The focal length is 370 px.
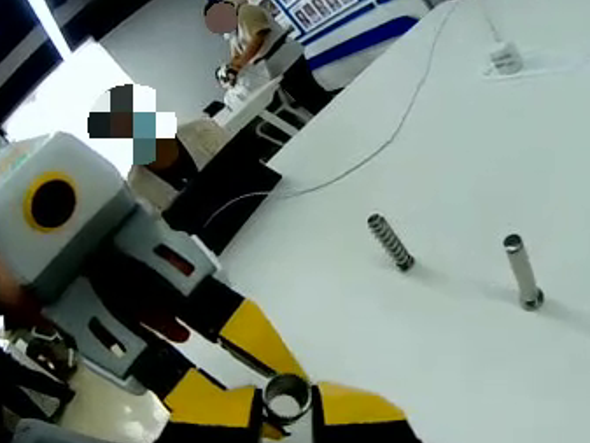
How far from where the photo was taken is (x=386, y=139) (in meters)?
0.520

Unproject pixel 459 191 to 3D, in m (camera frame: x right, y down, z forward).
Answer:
(0.158, -0.028, 0.329)

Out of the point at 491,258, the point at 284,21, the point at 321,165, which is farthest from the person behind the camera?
the point at 284,21

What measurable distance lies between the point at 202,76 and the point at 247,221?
4.480 meters

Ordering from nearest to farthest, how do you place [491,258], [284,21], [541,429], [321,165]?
[541,429]
[491,258]
[321,165]
[284,21]

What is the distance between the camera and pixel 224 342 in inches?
5.76

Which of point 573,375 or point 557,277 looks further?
point 557,277

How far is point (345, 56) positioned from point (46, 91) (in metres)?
3.651

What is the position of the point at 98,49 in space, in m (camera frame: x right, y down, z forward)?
(-2.519, -2.200, 3.888)

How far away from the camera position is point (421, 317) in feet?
0.842

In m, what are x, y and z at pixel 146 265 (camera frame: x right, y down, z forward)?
(-0.072, 0.021, 0.168)

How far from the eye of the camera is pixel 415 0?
2.253 metres

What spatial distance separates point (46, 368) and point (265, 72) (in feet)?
11.765

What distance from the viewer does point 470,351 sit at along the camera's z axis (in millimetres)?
207

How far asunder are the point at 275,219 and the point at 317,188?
0.082 m

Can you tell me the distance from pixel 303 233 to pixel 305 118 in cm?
223.3

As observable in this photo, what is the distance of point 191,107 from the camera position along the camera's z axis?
4.541 meters

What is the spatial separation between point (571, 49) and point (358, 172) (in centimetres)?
35.6

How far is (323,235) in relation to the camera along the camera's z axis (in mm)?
440

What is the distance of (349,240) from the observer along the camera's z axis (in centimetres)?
39.6

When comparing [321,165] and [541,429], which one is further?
[321,165]

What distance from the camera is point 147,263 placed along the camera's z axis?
0.167 metres

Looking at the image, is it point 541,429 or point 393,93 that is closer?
point 541,429
